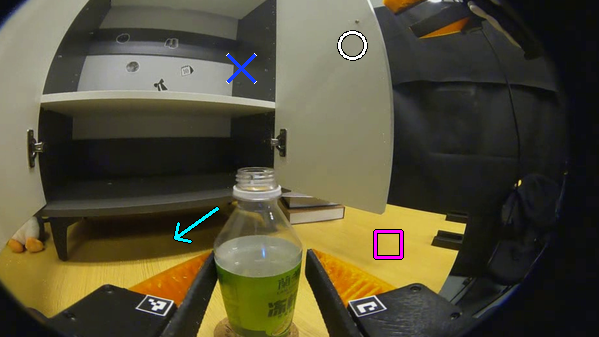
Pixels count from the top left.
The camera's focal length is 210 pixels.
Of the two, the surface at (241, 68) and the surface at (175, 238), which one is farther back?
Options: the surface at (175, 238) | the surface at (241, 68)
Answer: the surface at (241, 68)
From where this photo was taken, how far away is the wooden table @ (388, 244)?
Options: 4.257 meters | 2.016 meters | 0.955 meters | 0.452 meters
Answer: 0.452 meters
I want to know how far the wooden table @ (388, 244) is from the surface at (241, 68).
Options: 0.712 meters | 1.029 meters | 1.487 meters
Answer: 0.712 meters
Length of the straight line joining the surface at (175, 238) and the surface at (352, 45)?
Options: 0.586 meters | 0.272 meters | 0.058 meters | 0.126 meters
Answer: 0.586 meters
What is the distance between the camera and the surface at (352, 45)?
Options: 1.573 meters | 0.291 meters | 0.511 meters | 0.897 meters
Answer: 0.291 meters
